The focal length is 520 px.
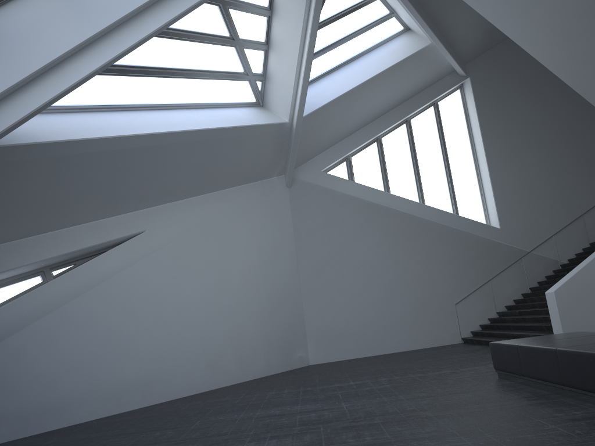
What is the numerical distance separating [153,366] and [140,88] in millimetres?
5867

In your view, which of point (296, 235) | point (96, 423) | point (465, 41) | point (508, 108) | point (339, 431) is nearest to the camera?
point (339, 431)

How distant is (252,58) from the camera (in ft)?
44.8

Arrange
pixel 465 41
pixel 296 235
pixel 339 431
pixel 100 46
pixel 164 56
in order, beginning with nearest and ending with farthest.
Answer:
pixel 339 431 < pixel 100 46 < pixel 164 56 < pixel 296 235 < pixel 465 41

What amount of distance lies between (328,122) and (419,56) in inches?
157

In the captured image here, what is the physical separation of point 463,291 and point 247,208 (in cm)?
806

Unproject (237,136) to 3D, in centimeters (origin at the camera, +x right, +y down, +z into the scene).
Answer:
(-151, -221, 1310)

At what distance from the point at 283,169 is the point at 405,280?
212 inches

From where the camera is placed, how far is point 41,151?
8.50 metres

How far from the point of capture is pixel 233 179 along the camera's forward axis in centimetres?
1409

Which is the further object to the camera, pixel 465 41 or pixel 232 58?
pixel 465 41

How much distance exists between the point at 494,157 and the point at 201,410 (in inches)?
575

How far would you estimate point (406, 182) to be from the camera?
1846 centimetres

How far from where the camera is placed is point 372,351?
16.1 metres

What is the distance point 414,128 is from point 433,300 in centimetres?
641

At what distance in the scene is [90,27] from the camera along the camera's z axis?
7.90m

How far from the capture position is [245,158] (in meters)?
14.0

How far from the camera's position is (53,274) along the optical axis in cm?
994

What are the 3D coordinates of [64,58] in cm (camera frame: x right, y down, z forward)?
(-353, -249, 780)

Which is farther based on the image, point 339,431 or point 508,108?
point 508,108

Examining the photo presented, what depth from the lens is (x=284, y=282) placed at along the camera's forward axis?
15307mm

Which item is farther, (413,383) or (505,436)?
(413,383)

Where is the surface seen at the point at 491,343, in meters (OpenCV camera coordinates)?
(3.14, 1.95, 8.33)
